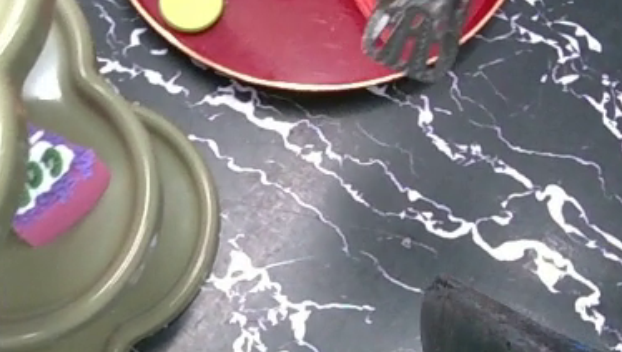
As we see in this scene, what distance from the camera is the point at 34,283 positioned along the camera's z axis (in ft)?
1.04

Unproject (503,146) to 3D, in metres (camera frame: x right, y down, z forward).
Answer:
(0.126, -0.019, 0.500)

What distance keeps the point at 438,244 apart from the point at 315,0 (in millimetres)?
190

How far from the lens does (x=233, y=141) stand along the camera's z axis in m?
0.48

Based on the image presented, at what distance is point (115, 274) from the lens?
0.31m

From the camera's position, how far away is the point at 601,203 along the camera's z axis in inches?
19.43

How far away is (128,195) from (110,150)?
0.03 meters

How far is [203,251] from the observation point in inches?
17.69

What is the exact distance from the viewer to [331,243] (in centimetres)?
47.1

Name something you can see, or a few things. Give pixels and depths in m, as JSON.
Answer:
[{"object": "purple-pink cake", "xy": [57, 186], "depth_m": 0.301}]

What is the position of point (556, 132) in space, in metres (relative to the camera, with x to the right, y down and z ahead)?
(0.162, -0.029, 0.505)

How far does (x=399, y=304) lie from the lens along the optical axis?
463mm

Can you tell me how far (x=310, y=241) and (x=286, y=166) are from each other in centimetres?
5.3

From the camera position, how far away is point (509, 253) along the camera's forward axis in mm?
478

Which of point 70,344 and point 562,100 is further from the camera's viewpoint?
point 562,100

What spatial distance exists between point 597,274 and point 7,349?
0.36 meters

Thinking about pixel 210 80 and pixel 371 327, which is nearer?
pixel 371 327

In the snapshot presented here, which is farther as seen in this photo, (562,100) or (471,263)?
(562,100)
